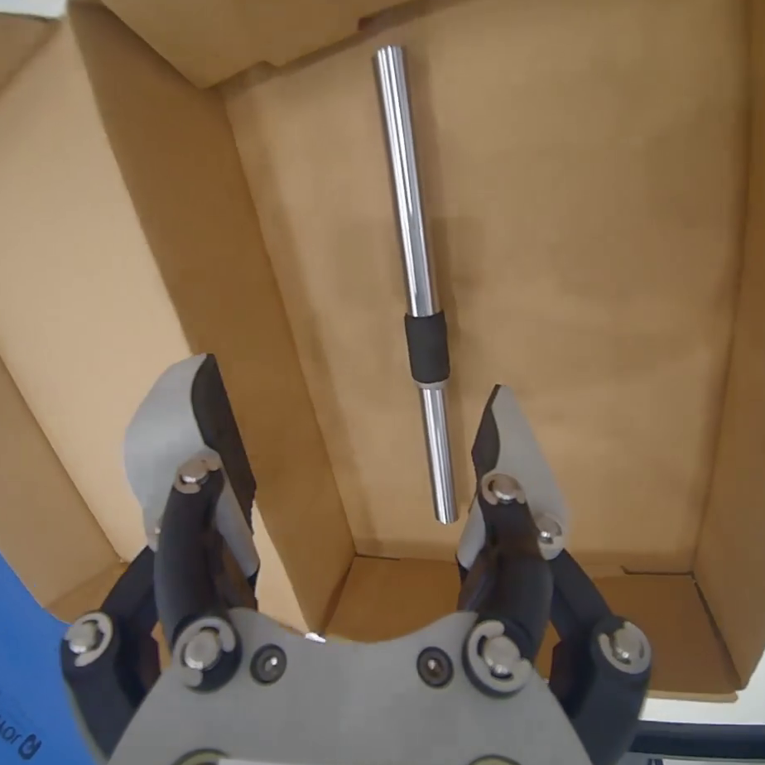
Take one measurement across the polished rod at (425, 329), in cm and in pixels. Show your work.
Actual span ≈ 21.7 cm
Endpoints: (393, 46), (448, 524)
Span in pixels = sqrt((448 - 393)^2 + (524 - 46)^2) = 481 px
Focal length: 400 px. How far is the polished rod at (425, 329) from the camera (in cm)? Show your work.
Distance from the camera = focal length * actual span / span in pixels = 400 * 21.7 / 481 = 18.0 cm
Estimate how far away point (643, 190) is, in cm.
14.2
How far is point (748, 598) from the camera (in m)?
0.141
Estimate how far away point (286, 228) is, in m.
0.193
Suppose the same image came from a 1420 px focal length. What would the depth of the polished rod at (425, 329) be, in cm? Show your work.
Distance from the camera = focal length * actual span / span in pixels = 1420 * 21.7 / 481 = 64.1 cm
